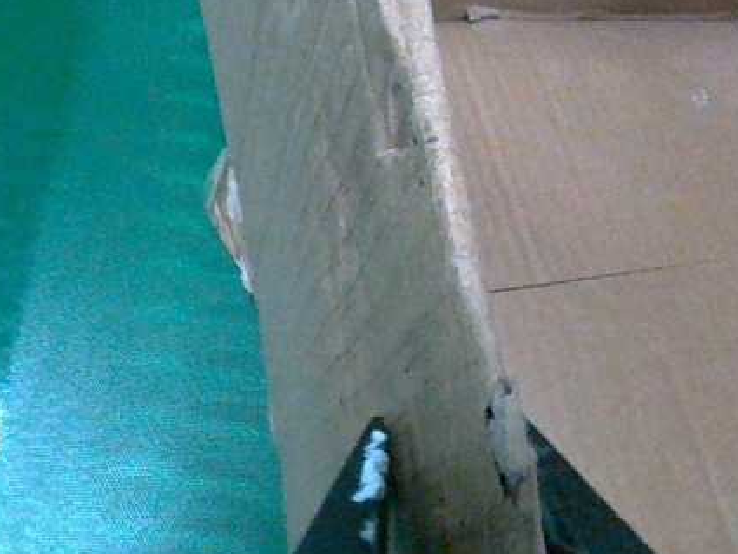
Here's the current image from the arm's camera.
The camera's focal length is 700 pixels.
What's the z-distance of the point at (561, 270) from the camera, in inches? Number only. 11.9
I want to know how far the point at (72, 271) is from the camera. (Unit: inches) Number only. 10.8
does the point at (153, 91) exceed 20 inches in distance from the camera
(Y/N) N
How far away does the point at (70, 306) sit from the point where this was shot, in inches? Number only. 10.6
